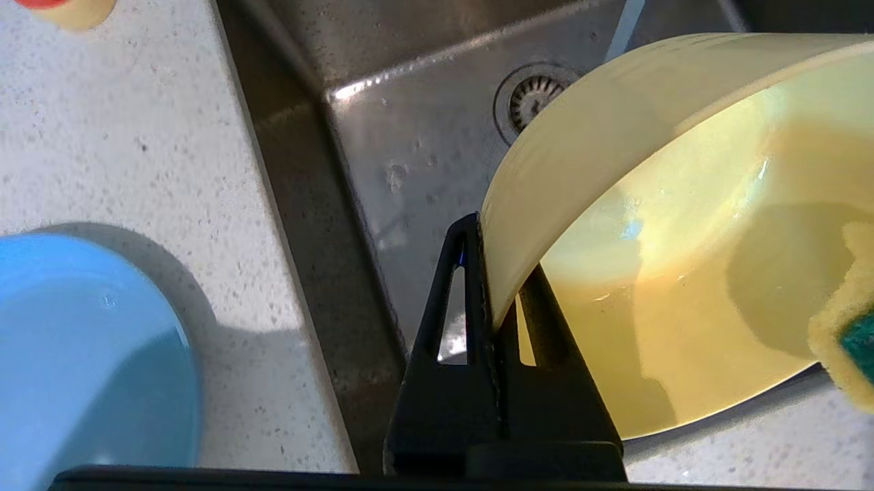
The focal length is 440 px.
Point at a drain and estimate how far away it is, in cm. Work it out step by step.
Pixel: (532, 86)
Endpoints: (495, 123), (555, 65)
Apparent span = √((555 − 495)² + (123 − 65)²) = 83 px
Physical span ≈ 9.4 cm
Distance from the camera = focal length × physical span ÷ apparent span = 440 × 9.4 ÷ 83 = 49.8 cm
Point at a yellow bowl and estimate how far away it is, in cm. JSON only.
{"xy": [681, 191], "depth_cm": 14.8}
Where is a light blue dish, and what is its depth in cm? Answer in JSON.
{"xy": [98, 374], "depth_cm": 23.8}
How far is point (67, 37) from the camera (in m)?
0.292
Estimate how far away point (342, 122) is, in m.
0.465
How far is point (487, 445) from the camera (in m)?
0.066
